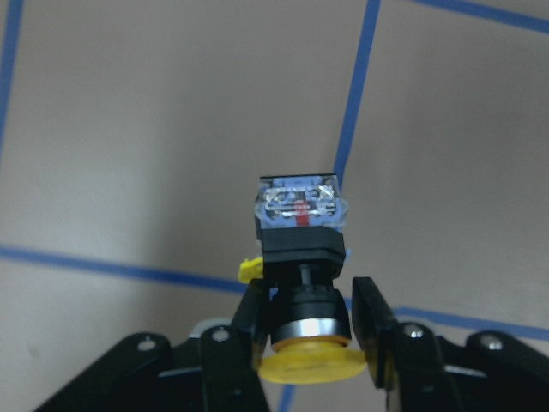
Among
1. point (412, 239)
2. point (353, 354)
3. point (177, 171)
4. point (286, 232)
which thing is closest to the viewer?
point (353, 354)

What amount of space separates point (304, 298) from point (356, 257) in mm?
170

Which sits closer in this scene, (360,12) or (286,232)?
(286,232)

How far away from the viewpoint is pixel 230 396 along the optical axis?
0.261 ft

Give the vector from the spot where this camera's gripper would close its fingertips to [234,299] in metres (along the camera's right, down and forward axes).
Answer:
(-0.046, 0.030, 0.134)

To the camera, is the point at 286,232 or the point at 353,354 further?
the point at 286,232

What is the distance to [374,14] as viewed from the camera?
11.29 inches

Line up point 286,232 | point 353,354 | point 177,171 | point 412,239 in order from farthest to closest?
point 412,239
point 177,171
point 286,232
point 353,354

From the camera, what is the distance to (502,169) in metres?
0.30

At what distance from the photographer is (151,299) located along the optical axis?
28.7 centimetres

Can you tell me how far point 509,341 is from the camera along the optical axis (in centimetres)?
10.5

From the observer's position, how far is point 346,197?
0.967 feet

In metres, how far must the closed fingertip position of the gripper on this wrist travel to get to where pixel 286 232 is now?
0.03

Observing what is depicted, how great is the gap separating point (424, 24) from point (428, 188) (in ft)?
0.39

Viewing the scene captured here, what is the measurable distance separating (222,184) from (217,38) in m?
0.10

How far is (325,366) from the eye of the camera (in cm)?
12.8

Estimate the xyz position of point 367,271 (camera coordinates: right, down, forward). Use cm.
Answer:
(6.5, 5.1, 30.1)

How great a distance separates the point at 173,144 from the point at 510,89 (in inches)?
9.94

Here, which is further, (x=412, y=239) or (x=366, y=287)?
(x=412, y=239)

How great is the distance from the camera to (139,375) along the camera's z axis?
9.5cm

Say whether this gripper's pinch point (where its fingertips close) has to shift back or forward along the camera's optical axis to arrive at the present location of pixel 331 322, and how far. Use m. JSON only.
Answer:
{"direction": "back", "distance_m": 0.027}

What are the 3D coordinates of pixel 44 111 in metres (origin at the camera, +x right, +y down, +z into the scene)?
(-0.159, -0.063, 0.269)

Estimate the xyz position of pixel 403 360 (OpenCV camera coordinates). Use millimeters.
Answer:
(29, 38, 96)

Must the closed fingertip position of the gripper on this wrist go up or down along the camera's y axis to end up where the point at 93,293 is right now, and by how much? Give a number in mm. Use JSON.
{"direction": "down", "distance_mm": 24}

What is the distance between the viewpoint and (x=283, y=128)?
11.25 inches

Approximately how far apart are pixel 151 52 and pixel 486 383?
0.27 metres

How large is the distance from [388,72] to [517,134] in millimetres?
112
